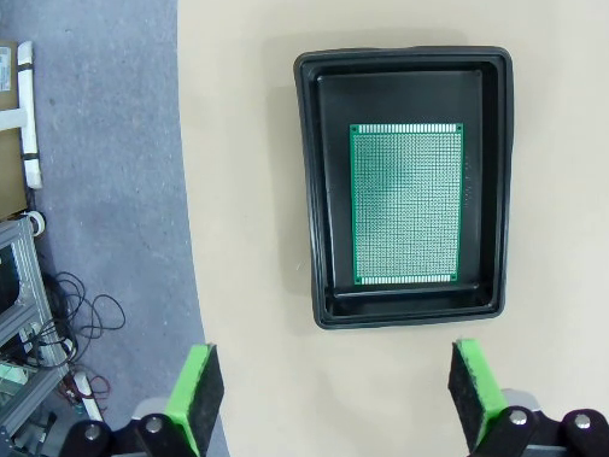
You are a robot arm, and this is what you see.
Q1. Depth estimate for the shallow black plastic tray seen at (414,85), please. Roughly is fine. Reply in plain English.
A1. Roughly 284 mm.

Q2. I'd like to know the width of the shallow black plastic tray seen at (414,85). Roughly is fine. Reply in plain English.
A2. Something like 134 mm.

